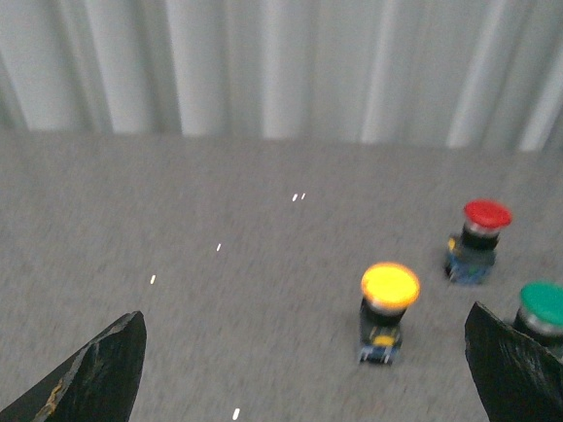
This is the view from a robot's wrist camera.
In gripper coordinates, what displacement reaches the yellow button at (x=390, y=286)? 7.7 cm right, 8.8 cm down, 13.2 cm forward.
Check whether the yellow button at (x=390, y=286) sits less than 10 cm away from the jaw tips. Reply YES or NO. NO.
